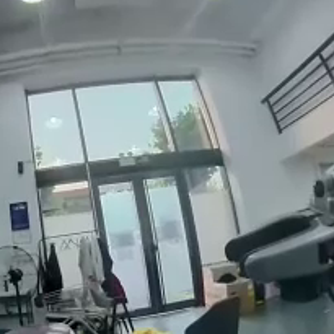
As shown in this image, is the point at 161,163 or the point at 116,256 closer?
the point at 116,256

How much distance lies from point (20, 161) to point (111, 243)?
206.7 centimetres

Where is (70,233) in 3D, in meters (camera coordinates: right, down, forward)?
(-1.493, 1.061, 3.661)

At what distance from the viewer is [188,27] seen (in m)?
5.140

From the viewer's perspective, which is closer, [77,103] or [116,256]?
[116,256]

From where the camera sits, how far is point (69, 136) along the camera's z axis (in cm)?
428.0

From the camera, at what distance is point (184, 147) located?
5.077 meters

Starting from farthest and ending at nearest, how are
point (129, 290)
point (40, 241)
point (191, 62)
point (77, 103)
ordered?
point (191, 62), point (77, 103), point (129, 290), point (40, 241)

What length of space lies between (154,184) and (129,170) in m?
0.508

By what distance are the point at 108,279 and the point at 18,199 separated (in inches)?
74.26

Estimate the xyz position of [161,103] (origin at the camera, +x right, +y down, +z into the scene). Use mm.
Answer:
(-63, -1270, 5227)

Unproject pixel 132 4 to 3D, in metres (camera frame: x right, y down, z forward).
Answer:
(-0.371, -2.841, 4.183)

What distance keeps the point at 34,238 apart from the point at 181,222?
255.4 cm

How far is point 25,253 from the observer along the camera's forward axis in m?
3.021

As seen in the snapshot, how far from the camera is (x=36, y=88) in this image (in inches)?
173.10

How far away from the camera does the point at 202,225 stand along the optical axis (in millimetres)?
4632

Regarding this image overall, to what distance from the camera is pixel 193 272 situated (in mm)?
4264

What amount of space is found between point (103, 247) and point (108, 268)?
32.0cm

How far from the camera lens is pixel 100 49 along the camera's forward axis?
4.520m

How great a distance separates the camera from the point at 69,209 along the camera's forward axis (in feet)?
12.503

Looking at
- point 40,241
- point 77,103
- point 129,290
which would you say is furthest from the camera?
point 77,103

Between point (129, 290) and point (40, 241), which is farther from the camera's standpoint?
point (129, 290)

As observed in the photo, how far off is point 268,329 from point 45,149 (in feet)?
14.318
